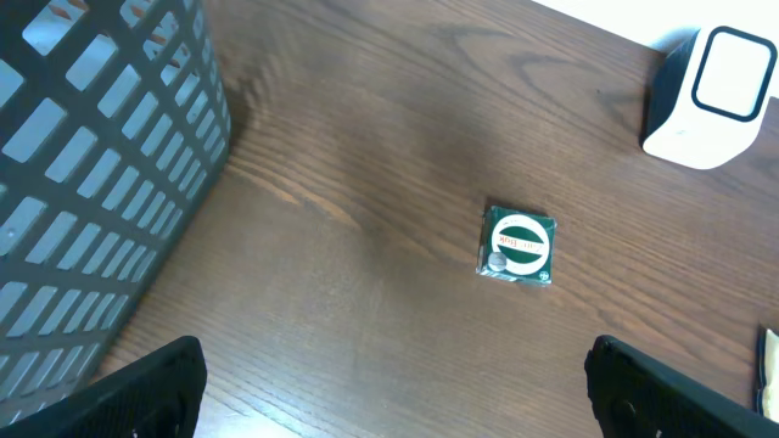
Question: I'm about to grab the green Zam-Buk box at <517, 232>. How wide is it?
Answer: 0.065 m.

